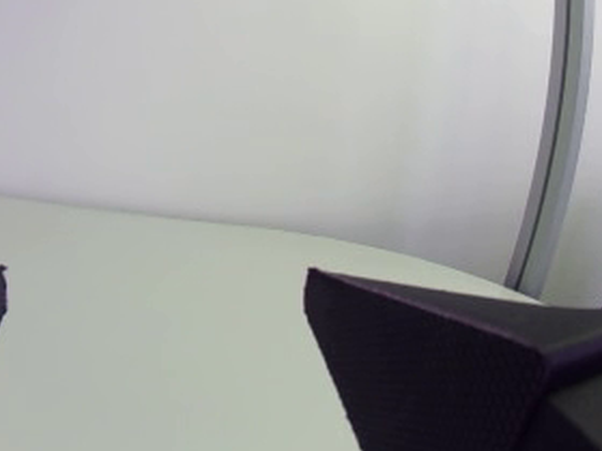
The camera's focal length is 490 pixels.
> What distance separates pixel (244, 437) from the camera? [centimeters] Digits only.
33.3
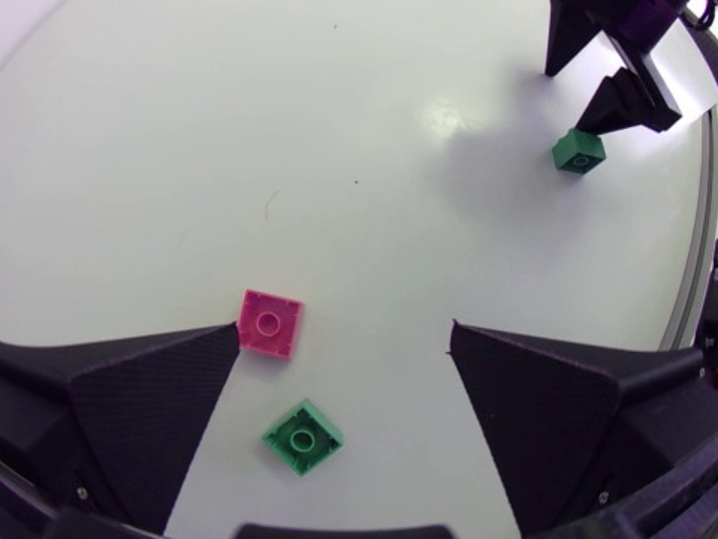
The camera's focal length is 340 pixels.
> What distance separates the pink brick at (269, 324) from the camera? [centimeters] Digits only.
17.8
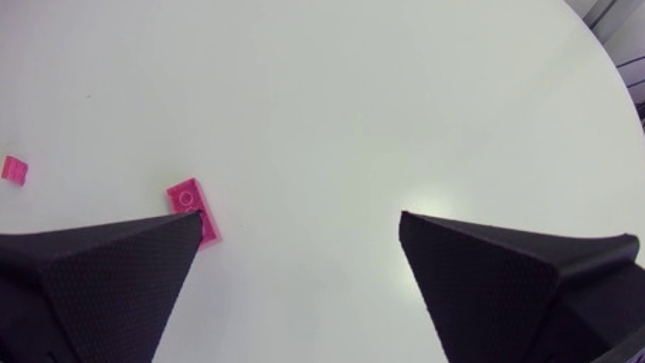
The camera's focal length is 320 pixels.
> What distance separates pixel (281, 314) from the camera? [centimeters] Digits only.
28.1
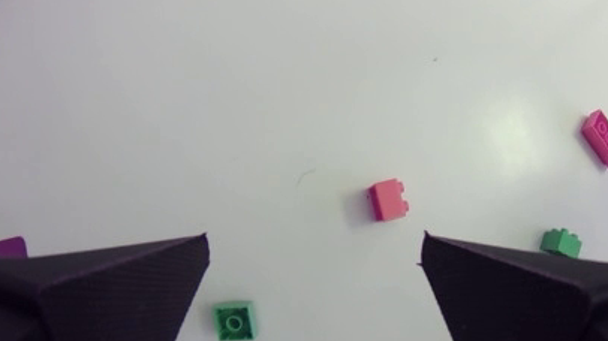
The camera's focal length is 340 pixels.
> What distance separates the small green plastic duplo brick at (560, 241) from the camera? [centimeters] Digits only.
24.5
